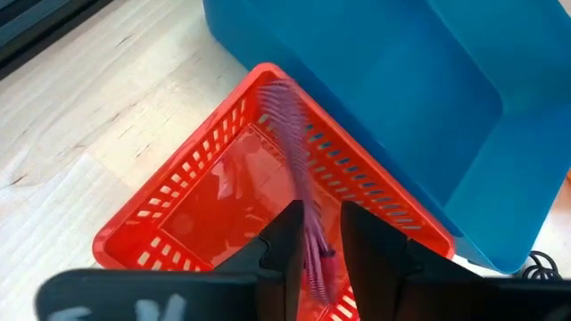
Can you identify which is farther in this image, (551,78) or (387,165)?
(551,78)

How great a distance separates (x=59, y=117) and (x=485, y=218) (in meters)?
0.275

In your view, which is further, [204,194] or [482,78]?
[482,78]

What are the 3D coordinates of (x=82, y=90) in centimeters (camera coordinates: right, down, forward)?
(-11.0, -3.9, 15.3)

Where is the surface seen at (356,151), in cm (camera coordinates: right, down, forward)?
(3.4, -0.6, 14.6)

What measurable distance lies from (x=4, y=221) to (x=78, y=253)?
0.035 metres

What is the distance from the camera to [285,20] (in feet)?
0.666

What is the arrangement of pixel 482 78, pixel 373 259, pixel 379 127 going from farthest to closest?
pixel 482 78
pixel 379 127
pixel 373 259

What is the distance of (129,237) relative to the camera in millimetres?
124

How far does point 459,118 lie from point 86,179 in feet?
0.929

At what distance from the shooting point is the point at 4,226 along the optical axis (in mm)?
139

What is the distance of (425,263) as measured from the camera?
0.199 feet

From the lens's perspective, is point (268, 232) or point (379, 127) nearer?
point (268, 232)

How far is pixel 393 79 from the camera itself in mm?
234

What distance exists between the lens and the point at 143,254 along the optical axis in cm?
13.2

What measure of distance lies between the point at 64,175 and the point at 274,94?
11.7 cm

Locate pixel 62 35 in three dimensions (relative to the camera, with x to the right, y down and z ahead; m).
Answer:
(-0.118, -0.067, 0.149)

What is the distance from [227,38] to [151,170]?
8.9 centimetres

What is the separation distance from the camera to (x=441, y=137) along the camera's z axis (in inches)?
9.72

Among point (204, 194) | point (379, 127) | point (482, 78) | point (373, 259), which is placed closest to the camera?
point (373, 259)

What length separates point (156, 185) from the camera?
0.378ft

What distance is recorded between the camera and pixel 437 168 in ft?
0.794

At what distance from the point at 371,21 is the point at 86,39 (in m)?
0.196
